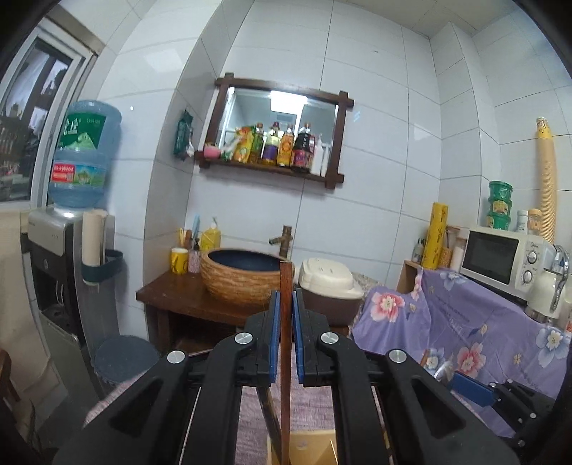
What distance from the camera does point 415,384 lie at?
0.050 meters

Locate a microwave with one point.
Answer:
[501, 258]

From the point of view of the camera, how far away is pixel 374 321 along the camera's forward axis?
28.17 inches

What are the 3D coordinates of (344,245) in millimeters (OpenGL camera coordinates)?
(313, -28, -1165)

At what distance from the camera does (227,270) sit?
0.703m

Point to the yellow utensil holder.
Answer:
(304, 447)

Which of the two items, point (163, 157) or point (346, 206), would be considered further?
point (346, 206)

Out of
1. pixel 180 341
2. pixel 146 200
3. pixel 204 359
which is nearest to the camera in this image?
pixel 204 359

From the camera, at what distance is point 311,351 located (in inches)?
2.86

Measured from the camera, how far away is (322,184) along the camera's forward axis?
3.650 ft

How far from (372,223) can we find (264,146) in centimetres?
70.7

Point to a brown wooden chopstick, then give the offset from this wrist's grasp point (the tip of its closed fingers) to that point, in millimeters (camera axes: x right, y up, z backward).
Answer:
(285, 358), offset (0, -35, 14)

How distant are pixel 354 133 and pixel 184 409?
128.7 centimetres

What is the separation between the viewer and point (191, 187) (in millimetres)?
1068

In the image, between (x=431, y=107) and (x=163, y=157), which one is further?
(x=431, y=107)

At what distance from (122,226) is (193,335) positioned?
0.567m

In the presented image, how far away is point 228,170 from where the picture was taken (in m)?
1.071

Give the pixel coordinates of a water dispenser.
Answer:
(72, 250)

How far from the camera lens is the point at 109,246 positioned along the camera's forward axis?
2.154 ft

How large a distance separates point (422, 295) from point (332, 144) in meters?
0.905

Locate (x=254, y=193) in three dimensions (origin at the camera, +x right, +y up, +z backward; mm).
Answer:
(-166, 236, -1096)
